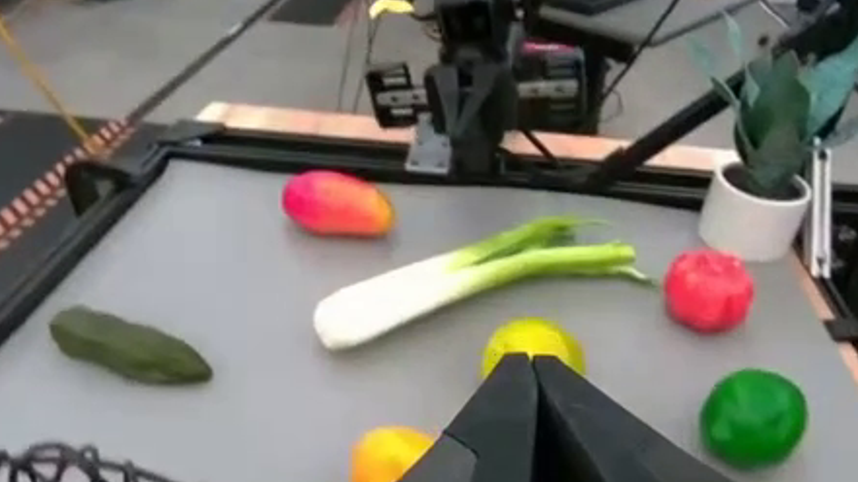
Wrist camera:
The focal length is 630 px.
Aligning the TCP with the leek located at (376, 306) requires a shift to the left.
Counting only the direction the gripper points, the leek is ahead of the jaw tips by 14.9 inches.
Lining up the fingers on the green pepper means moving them 7.0 inches right and 7.0 inches down.
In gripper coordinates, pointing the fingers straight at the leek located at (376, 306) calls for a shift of 3.4 inches left and 5.6 inches down.
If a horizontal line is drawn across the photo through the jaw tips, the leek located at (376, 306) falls above it.
